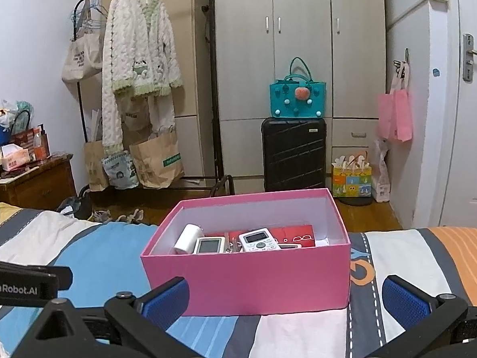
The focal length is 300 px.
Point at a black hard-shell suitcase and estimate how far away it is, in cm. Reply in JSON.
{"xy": [293, 143], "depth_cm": 166.3}
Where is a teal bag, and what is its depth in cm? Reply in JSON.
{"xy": [309, 103], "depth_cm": 159.0}
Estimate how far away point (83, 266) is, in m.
0.54
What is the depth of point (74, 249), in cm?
59.5
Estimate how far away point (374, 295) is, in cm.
44.5
